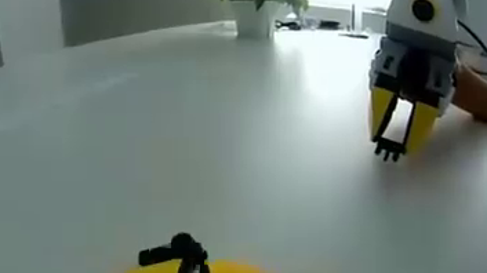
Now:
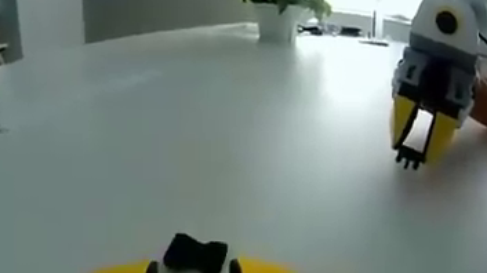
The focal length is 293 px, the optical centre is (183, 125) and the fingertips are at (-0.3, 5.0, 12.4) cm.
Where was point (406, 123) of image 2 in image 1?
[384, 114]
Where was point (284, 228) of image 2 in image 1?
[265, 225]
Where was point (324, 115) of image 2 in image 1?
[305, 110]
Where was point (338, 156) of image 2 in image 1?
[320, 150]
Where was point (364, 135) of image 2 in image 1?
[345, 128]
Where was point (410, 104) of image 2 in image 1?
[388, 95]
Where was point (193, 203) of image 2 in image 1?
[175, 203]
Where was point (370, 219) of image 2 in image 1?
[353, 213]
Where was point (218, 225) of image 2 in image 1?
[207, 225]
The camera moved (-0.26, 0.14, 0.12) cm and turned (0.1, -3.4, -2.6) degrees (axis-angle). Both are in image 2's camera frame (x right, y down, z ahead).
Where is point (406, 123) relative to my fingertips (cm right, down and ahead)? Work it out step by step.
Match in image 1: (384, 114)
Lens distortion: too large to triangulate
Estimated depth ≈ 18.5 cm
Right of the camera ≈ 17.8 cm
Down from the camera ≈ -0.2 cm
Offset = (right, down, depth) - fingertips = (17.8, -0.2, 18.5) - (-0.3, 5.0, 12.4) = (18.1, -5.2, 6.1) cm
Between the fingers? no
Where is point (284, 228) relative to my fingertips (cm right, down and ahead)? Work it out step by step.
Match in image 1: (265, 225)
Lens distortion: too large to triangulate
Estimated depth ≈ 15.0 cm
Right of the camera ≈ 5.7 cm
Down from the camera ≈ 5.7 cm
Offset = (right, down, depth) - fingertips = (5.7, 5.7, 15.0) - (-0.3, 5.0, 12.4) = (6.0, 0.7, 2.6) cm
Between the fingers? no
